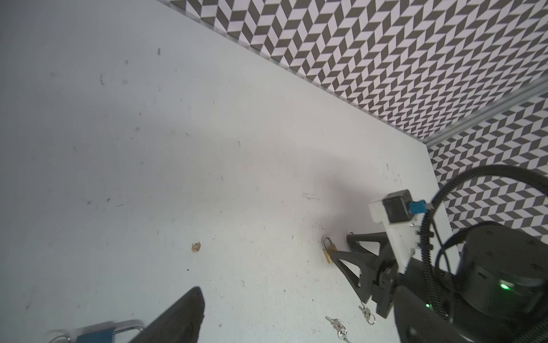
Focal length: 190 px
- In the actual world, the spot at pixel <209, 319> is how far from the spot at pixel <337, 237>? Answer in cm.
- About 24.2 centimeters.
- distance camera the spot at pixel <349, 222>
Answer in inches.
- About 15.9 inches.
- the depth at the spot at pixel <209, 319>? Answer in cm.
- About 22.8 centimeters.
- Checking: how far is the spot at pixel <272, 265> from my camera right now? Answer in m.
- About 0.289 meters.
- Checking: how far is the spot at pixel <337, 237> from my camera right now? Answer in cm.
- About 37.4 centimeters.
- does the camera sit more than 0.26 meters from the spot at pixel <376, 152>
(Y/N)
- Y.
